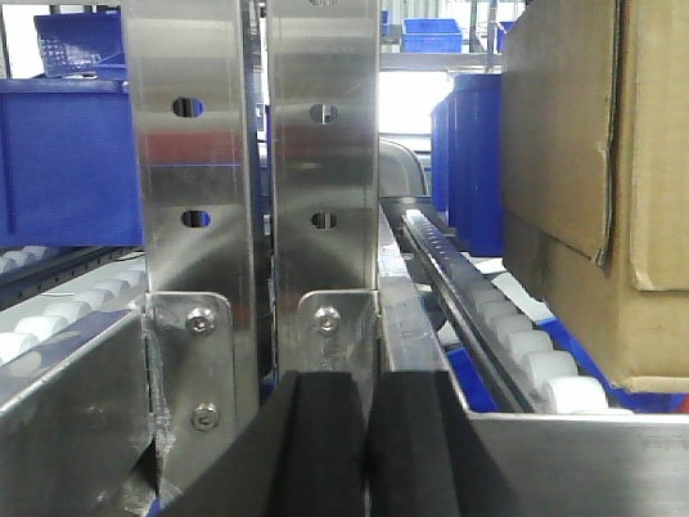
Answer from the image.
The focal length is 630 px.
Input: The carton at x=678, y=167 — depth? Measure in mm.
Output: 260 mm.
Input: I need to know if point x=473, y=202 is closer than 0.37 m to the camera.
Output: No.
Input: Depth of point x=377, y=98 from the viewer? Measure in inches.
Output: 10.5 in.
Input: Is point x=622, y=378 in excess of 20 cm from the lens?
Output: Yes.
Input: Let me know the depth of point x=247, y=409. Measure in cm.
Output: 30.1 cm.
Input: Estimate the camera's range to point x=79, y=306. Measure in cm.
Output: 53.8 cm.
